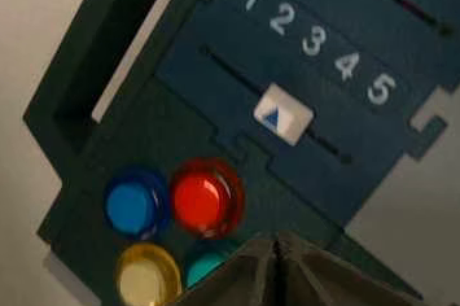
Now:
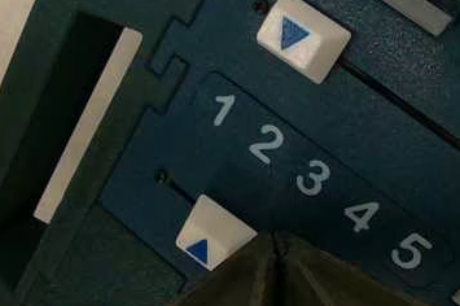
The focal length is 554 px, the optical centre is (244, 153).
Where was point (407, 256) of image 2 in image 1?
[378, 93]
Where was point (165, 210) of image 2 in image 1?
[207, 78]
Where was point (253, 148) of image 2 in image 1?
[272, 23]
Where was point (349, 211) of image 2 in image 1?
[338, 64]
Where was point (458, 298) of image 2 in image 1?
[414, 121]
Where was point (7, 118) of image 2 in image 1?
[89, 17]
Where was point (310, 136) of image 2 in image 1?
[313, 10]
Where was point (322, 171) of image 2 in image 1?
[320, 35]
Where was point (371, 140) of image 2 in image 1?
[354, 10]
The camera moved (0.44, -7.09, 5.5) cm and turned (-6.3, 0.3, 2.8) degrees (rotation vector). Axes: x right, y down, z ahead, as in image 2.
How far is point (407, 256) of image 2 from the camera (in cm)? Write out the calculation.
Match in image 1: (378, 93)
Lens distortion: small
Corrected for the turn = (378, 93) rotated by (6.3, -0.3, -2.8) degrees = (373, 24)
Parallax in y = 24 - 256 = -232 px
Pixels from centre = 24 - 153 = -129 px
Depth = (focal length * move down - pixels from centre * move ahead) / parallax = (554 * (-7.09) - (-129) * 5.5) / (-232) = (-3927.86 - (-709.5)) / (-232) = -3218.36 / (-232) = 13.9 cm
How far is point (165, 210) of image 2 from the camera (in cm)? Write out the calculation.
Match in image 1: (207, 78)
Lens distortion: small
Corrected for the turn = (207, 78) rotated by (6.3, -0.3, -2.8) degrees = (198, 17)
Parallax in y = 17 - 210 = -193 px
Pixels from centre = 17 - 153 = -136 px
Depth = (focal length * move down - pixels from centre * move ahead) / parallax = (554 * (-7.09) - (-136) * 5.5) / (-193) = (-3927.86 - (-748)) / (-193) = -3179.86 / (-193) = 16.5 cm
